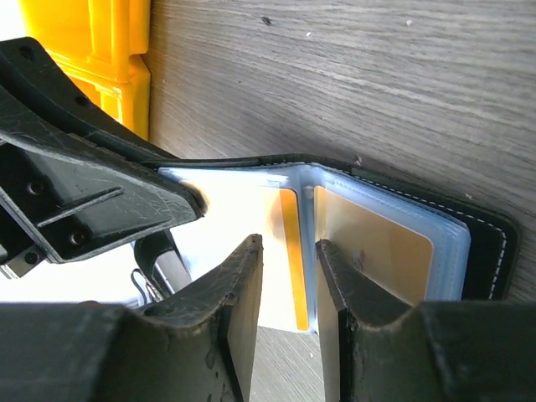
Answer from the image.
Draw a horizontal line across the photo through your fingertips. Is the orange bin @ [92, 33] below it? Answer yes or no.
no

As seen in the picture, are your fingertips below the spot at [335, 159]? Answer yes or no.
yes

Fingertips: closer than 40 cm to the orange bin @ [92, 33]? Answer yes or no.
yes

